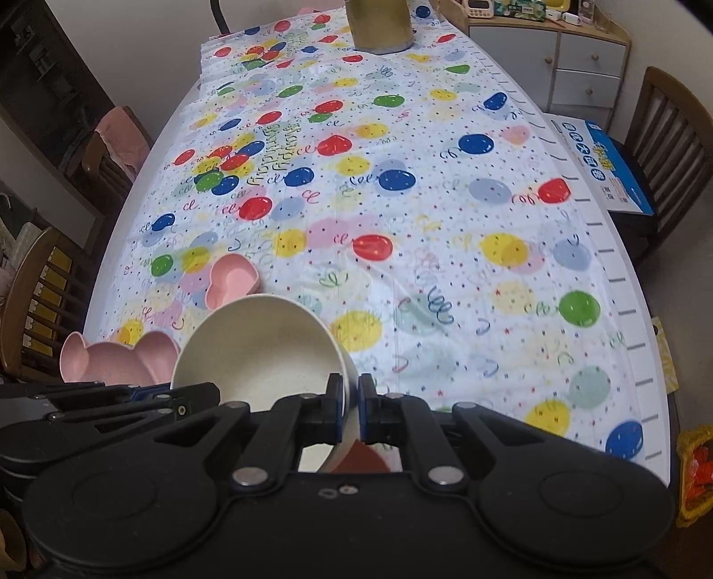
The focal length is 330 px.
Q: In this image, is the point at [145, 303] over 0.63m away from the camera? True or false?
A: false
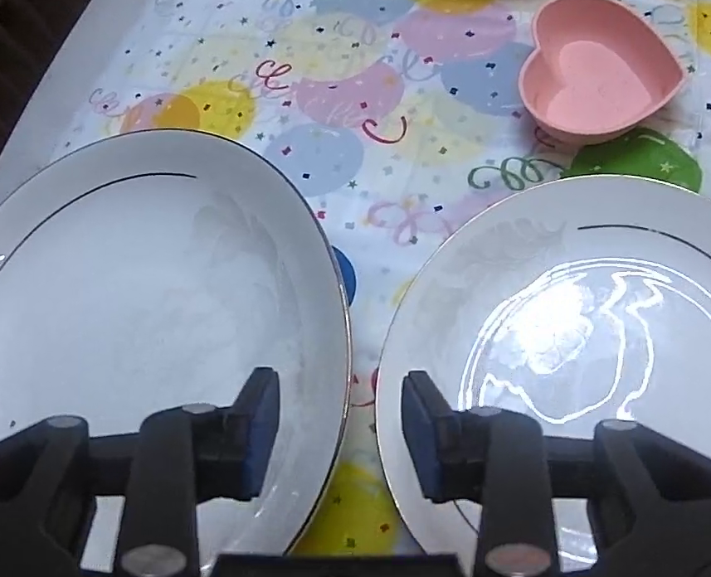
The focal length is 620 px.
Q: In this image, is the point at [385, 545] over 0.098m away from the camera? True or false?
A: true
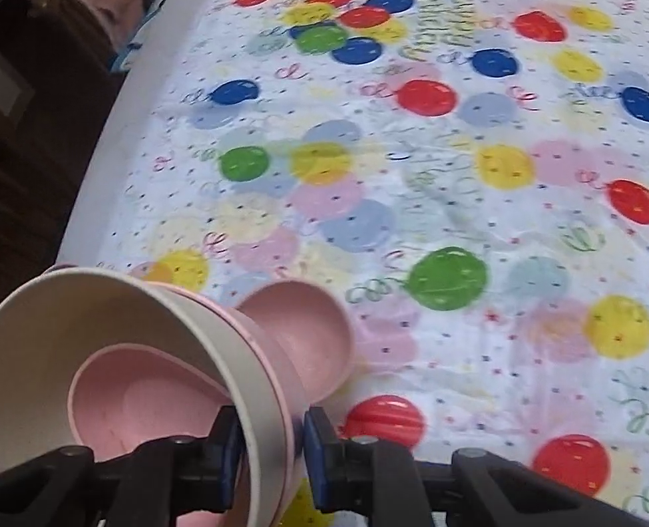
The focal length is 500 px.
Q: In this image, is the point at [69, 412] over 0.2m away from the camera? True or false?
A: false
